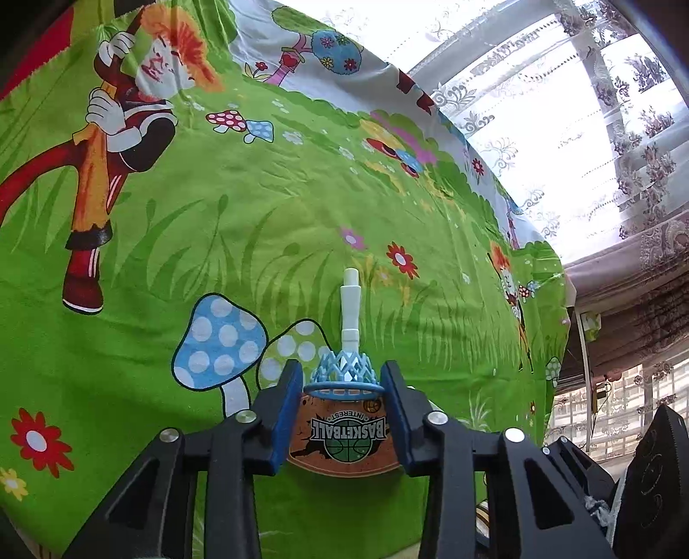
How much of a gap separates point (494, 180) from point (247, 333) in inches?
25.50

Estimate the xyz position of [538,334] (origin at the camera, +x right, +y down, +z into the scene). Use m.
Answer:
(0.416, 0.077, 0.439)

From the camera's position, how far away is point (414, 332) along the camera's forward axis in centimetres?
21.5

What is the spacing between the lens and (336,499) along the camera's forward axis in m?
0.127

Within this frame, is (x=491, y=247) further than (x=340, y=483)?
Yes

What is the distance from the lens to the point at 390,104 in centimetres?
35.9

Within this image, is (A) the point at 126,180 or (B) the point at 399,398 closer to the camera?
(B) the point at 399,398

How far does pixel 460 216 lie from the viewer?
384mm

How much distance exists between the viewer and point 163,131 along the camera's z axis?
0.132m

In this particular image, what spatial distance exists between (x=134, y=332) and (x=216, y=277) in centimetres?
5.4

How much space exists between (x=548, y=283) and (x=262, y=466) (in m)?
0.652

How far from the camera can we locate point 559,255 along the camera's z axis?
0.802 m

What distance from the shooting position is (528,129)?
423 millimetres

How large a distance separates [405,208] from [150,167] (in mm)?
249

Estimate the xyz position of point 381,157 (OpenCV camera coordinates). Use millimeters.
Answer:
(52, -175, 295)

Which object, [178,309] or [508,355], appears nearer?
[178,309]

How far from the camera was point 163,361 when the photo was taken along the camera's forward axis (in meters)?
0.102

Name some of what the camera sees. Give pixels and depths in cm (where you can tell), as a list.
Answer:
- green cartoon cloth [241, 224]: 15.2 cm
- bright window [559, 107]
- white stem [350, 301]: 16.5 cm
- toy basketball hoop [344, 434]
